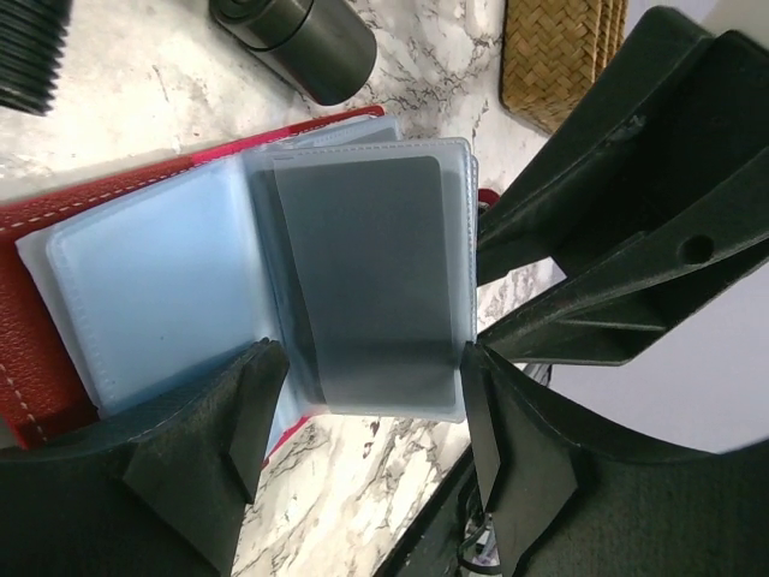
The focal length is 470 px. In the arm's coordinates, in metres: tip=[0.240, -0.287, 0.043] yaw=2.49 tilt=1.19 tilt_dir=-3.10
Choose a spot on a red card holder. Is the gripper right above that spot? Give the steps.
Red card holder: at (43, 399)
Where the gripper would land: (358, 352)
Offset right in the image ≈ -0.078 m
Offset up in the image ≈ 0.012 m, after correcting for the viewing angle (in raw pixels, the point is below the landing spot)
Image right, in the arm's axes = (cos(yaw), sin(yaw)) = (cos(2.49), sin(2.49)) = (-0.795, 0.606)
Image up, in the arm's axes = (-sin(yaw), cos(yaw)) = (-0.606, -0.795)
Move = offset right × image right + offset up × image up = -0.078 × (-0.795, 0.606) + 0.012 × (-0.606, -0.795) = (0.055, -0.057) m
New position = tip + move = (0.240, -0.287) + (0.055, -0.057) = (0.295, -0.344) m
Distance to move = √(0.055² + (-0.057)²) = 0.079 m
Lined up (within 0.02 m)? 0.079 ≥ 0.02, so no
